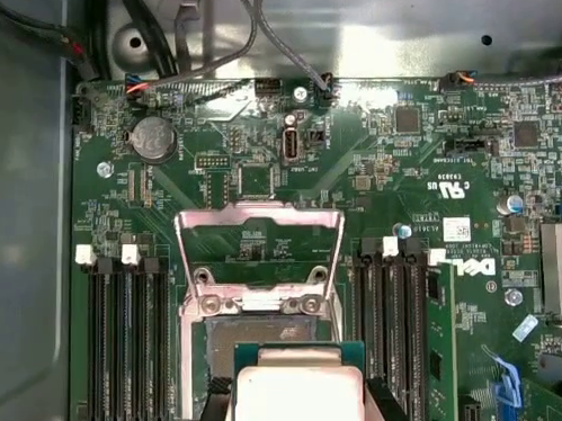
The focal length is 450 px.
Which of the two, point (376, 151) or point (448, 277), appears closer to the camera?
point (448, 277)

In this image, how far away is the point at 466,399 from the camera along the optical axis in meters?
0.21

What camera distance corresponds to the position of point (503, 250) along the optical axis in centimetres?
21.5

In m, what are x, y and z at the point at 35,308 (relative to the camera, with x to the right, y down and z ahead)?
(-0.102, 0.041, 0.182)

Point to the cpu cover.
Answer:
[257,217]

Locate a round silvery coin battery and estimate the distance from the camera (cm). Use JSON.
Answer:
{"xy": [152, 137], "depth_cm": 20.7}

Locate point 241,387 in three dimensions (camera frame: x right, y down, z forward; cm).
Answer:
(-1.3, 5.8, 14.6)

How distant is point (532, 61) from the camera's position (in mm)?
236

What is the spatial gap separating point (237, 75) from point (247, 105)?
24 millimetres

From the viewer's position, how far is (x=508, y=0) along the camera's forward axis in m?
0.24

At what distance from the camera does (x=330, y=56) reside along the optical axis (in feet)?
0.76

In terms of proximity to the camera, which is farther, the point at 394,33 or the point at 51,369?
the point at 394,33

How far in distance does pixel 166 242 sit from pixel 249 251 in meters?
0.04

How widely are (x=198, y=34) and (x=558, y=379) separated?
22.7 centimetres

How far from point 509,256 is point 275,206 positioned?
0.13 metres

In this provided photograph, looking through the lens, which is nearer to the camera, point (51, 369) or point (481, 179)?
point (51, 369)

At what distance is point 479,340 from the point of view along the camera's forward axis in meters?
0.21

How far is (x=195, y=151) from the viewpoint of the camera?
8.40 inches

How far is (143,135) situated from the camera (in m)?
0.21
